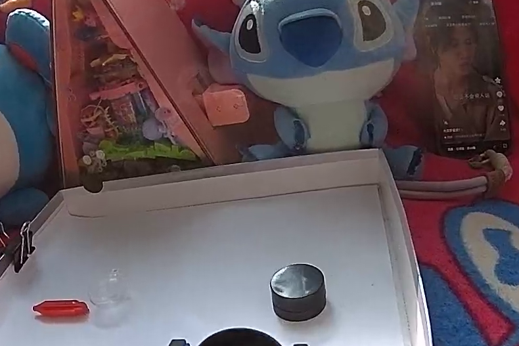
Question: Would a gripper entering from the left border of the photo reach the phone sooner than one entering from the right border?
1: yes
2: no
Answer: 2

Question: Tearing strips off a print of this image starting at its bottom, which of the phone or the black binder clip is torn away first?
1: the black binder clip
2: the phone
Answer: 1

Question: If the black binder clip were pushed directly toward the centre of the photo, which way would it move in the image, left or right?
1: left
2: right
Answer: 2

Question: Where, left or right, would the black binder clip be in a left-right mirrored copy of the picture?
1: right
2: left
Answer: 1

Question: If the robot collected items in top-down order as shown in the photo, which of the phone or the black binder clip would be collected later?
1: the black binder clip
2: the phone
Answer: 1

